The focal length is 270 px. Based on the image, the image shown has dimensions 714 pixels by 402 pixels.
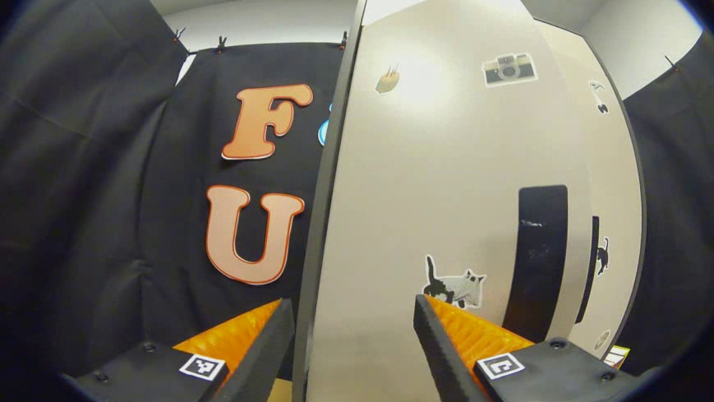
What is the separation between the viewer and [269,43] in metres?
0.87

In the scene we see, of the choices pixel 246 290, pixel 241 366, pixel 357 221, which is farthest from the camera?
pixel 246 290

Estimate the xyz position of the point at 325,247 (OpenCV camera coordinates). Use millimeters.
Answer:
(-34, 58, 286)

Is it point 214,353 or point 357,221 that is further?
point 357,221

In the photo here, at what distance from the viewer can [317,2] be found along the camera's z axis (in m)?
1.25

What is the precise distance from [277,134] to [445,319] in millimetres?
773

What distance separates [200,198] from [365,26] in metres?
0.72

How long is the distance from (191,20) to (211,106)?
59.49 inches

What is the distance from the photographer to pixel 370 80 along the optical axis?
0.31 m

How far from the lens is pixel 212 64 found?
0.83 m

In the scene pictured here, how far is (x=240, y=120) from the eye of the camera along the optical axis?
30.43 inches

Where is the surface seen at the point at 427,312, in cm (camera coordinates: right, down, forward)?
(3.7, 6.8, 12.4)

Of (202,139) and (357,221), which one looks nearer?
(357,221)

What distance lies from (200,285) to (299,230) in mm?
424

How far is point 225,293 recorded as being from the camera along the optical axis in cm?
71.0

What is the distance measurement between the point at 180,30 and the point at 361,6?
0.93 m

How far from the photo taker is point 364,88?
311 mm

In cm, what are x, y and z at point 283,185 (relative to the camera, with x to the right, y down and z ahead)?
(-21.0, -4.9, 73.2)

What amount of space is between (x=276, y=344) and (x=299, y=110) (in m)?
0.80

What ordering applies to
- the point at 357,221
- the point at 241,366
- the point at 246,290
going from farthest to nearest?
1. the point at 246,290
2. the point at 357,221
3. the point at 241,366

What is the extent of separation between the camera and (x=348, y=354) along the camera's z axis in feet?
0.81

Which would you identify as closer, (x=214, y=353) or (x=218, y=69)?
(x=214, y=353)

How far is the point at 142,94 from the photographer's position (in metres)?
0.59
